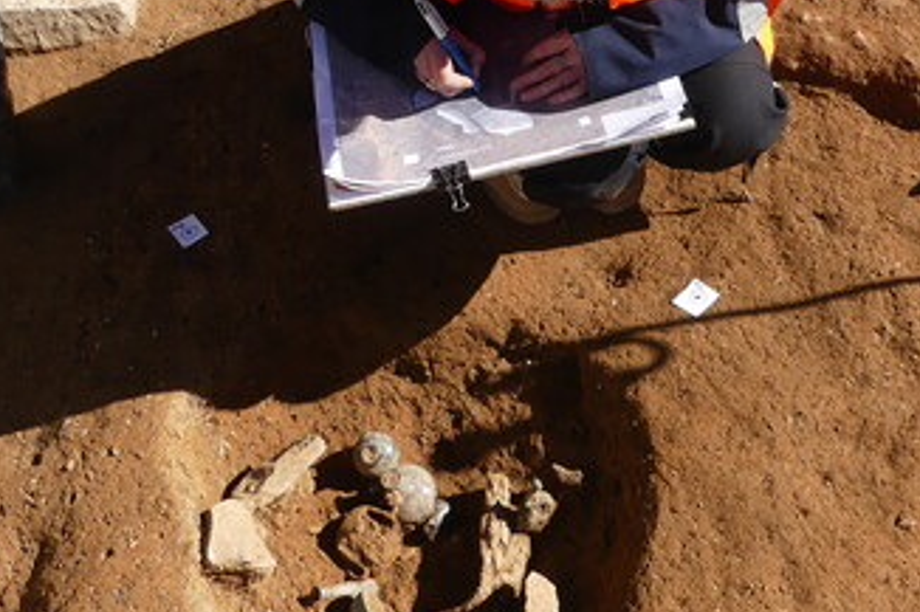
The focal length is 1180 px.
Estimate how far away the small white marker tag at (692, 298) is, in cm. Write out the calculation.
Endpoints: (682, 313), (710, 285)
Real size ≈ 10.2 cm
Size in the image = √((710 − 682)² + (313 − 285)²) = 40 px
Distance from the camera = focal length × real size ÷ size in the image = 1180 × 10.2 ÷ 40 = 300.9 cm
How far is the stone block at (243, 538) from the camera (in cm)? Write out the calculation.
Endpoints: (239, 499), (239, 576)
Real size ≈ 18.4 cm
Size in the image = 576 − 499 = 77 px
Distance from the camera = focal length × real size ÷ size in the image = 1180 × 18.4 ÷ 77 = 282.0 cm
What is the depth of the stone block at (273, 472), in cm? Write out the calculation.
Endpoints: (231, 498), (325, 440)
Real size ≈ 28.1 cm
Size in the image = √((325 − 231)² + (498 − 440)²) = 110 px
Distance from the camera = focal length × real size ÷ size in the image = 1180 × 28.1 ÷ 110 = 301.4 cm
